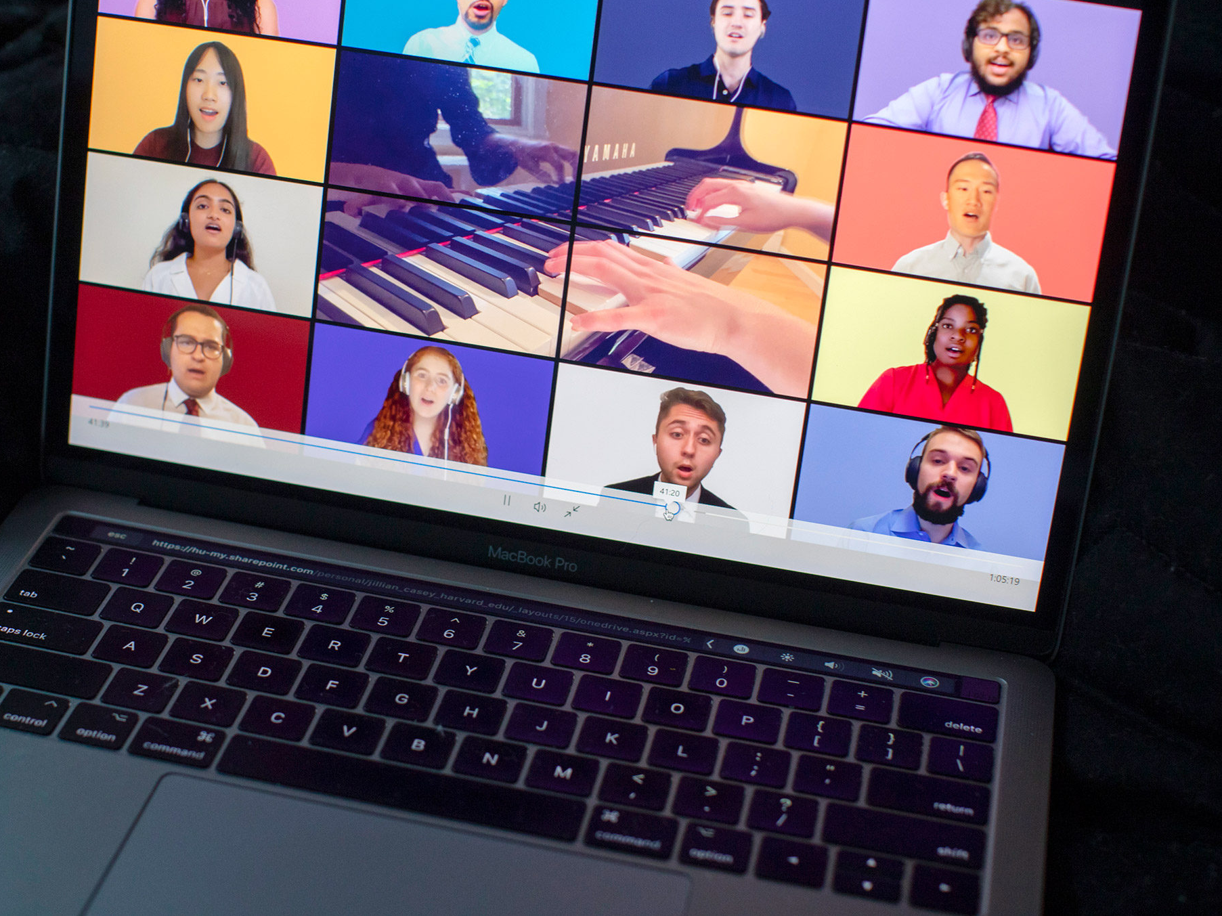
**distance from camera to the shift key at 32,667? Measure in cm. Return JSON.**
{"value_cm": 35.9}

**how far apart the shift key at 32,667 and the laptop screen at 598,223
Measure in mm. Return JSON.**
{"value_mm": 193}

